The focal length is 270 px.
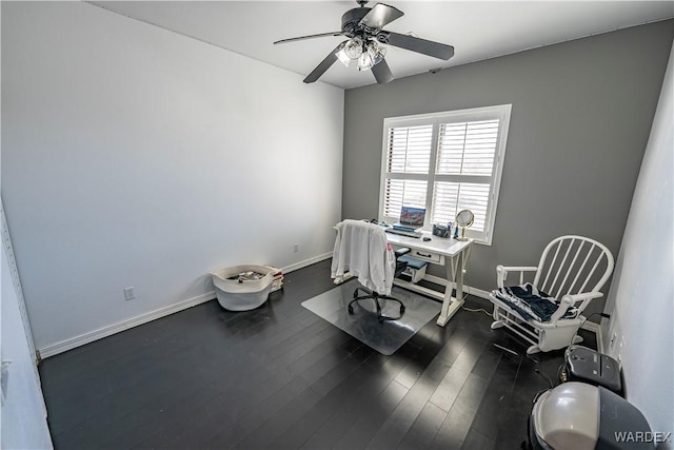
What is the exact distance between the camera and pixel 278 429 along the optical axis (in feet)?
5.01

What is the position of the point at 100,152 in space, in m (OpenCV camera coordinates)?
(-1.83, -0.56, 2.07)

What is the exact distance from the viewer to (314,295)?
3.08 meters

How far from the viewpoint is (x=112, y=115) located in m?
2.08

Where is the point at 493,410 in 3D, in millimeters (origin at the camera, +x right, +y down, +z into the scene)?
(980, 1162, 1672)

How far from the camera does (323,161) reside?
387 cm

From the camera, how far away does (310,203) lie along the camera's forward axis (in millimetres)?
3814

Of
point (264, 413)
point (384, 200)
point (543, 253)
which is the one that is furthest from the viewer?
point (384, 200)

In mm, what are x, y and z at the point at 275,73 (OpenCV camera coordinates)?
(-702, -1727, 3037)

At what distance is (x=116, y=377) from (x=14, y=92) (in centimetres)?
200

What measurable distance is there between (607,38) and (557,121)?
637 millimetres

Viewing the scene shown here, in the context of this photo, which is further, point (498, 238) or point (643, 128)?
point (498, 238)

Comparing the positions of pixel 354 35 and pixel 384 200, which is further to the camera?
pixel 384 200

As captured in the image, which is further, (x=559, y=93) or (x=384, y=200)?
(x=384, y=200)

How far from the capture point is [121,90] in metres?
2.10

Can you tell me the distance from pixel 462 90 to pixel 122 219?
3512 millimetres

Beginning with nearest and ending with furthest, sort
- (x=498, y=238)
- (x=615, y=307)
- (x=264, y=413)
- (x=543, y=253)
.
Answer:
(x=264, y=413)
(x=615, y=307)
(x=543, y=253)
(x=498, y=238)

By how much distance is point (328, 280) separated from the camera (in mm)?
3467

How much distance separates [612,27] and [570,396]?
2667mm

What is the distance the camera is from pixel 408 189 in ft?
11.5

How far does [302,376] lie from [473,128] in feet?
9.49

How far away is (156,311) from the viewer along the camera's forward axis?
2.53 meters

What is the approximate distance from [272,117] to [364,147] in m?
1.38
